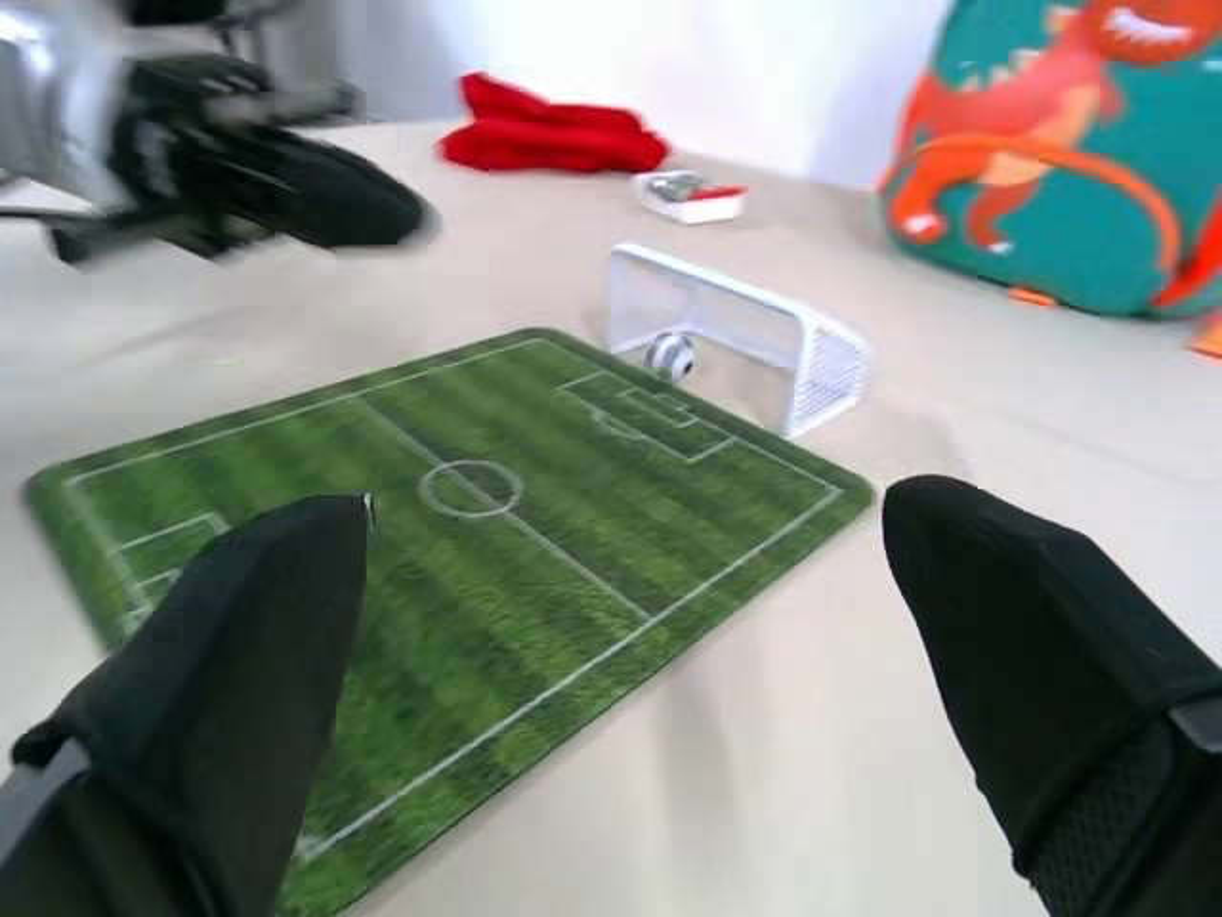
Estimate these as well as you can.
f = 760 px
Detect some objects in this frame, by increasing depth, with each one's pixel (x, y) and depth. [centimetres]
green soccer field mat: [562, 522]; 26.1 cm
small soccer ball: [671, 356]; 37.5 cm
teal dinosaur backpack: [1066, 153]; 48.3 cm
small white box: [715, 209]; 62.6 cm
red cloth: [512, 128]; 73.9 cm

